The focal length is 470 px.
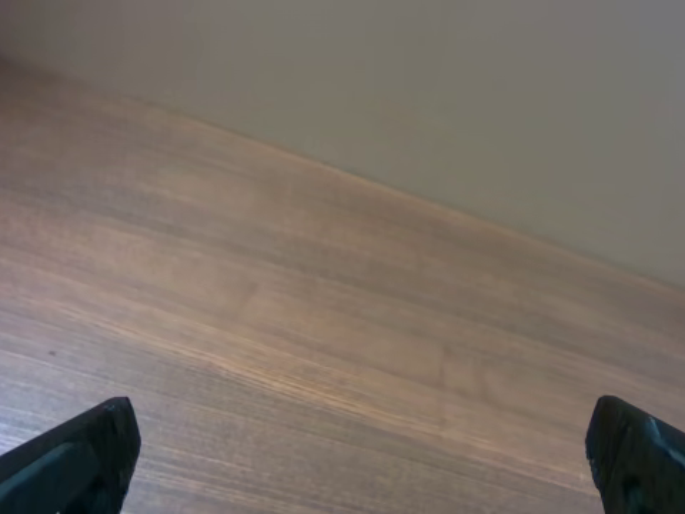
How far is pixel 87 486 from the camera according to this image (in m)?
0.082

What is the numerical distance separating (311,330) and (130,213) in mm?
199

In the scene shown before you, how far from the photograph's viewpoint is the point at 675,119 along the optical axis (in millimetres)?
527

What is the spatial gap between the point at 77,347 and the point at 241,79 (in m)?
0.410

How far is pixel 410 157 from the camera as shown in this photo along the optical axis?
0.607 meters

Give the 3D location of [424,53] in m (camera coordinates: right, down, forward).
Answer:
(0.097, -0.239, 0.539)

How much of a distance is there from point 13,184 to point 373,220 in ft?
1.125

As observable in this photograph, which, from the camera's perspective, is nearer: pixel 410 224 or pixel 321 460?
pixel 321 460

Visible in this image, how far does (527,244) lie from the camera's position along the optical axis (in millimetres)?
606

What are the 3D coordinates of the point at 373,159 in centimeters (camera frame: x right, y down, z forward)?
(4.1, -13.0, 61.7)

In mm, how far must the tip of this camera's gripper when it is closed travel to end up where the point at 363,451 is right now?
210

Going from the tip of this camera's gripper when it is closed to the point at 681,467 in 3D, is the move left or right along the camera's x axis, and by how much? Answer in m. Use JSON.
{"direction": "right", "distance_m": 0.046}

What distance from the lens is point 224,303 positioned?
1.182ft

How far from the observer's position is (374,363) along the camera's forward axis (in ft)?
1.153

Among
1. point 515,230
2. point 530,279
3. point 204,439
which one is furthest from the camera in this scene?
point 515,230

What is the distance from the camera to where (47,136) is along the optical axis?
0.486 m

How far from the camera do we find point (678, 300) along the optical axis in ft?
1.969

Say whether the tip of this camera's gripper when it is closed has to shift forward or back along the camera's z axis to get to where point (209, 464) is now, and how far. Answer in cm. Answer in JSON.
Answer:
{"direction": "forward", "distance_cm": 16.0}

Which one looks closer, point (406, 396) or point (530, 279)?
point (406, 396)

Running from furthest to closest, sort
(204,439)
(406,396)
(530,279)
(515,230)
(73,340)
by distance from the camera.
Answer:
(515,230) > (530,279) > (406,396) > (73,340) > (204,439)

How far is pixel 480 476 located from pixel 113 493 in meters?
0.264

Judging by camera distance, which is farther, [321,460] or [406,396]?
[406,396]

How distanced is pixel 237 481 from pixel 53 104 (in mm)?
498

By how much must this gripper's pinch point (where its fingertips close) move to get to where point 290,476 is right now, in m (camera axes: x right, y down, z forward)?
(-0.033, 0.090, 0.167)

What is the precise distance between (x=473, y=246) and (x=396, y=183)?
141mm

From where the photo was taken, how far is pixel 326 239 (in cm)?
47.6

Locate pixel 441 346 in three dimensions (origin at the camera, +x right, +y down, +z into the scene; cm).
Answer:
(8.4, 7.6, 38.9)
